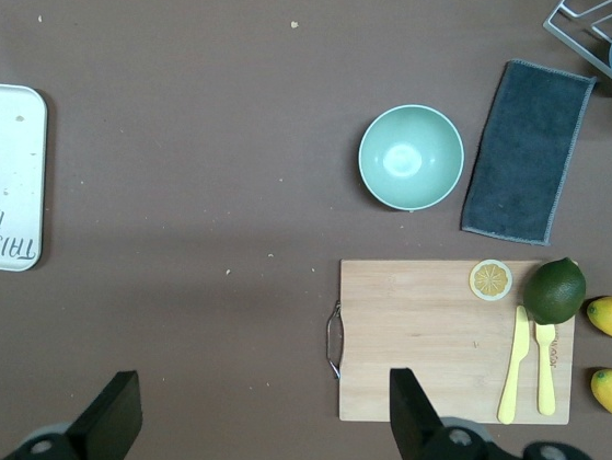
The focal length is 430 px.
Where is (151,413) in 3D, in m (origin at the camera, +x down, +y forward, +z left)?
(0.276, 0.632, 0.232)

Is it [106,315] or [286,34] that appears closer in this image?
[286,34]

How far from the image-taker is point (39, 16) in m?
0.570

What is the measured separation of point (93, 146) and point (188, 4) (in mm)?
238

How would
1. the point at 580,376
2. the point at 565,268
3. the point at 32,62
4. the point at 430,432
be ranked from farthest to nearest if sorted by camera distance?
the point at 580,376, the point at 32,62, the point at 565,268, the point at 430,432

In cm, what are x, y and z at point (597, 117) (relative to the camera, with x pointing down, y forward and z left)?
(-15.3, 58.0, -39.6)

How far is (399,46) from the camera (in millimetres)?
571

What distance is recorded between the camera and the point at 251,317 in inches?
24.19

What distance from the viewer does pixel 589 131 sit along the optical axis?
1.908 ft

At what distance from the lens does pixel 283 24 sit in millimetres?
569

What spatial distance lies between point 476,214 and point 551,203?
0.335ft

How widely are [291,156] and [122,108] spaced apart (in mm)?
248

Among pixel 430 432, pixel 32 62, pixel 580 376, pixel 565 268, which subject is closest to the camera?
pixel 430 432

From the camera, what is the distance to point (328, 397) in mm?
626

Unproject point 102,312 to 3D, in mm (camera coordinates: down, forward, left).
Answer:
(122, 616, 300)

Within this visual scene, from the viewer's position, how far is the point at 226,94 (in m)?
0.580

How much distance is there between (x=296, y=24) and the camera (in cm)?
56.9

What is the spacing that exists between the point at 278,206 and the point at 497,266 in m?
0.314

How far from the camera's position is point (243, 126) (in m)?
0.585

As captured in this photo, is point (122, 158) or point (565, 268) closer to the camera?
point (565, 268)

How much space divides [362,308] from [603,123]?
41.4cm

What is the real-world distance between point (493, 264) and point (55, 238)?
0.625 m

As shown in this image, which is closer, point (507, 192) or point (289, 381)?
point (507, 192)
